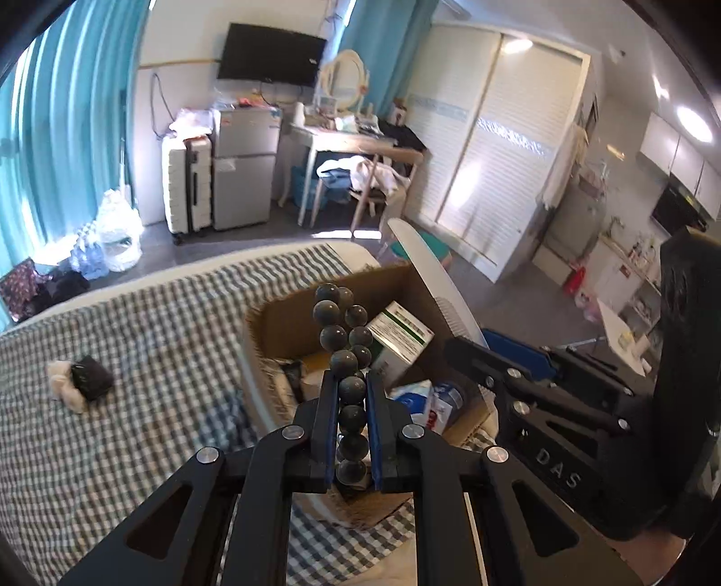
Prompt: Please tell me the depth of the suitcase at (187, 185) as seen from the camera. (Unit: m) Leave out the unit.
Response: 1.34

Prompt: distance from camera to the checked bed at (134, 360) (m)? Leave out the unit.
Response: 0.33

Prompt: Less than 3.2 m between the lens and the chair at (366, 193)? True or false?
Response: true

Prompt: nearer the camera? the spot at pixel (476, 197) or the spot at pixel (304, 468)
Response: spot at pixel (304, 468)

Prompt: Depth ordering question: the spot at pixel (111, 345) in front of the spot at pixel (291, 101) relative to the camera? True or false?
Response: true

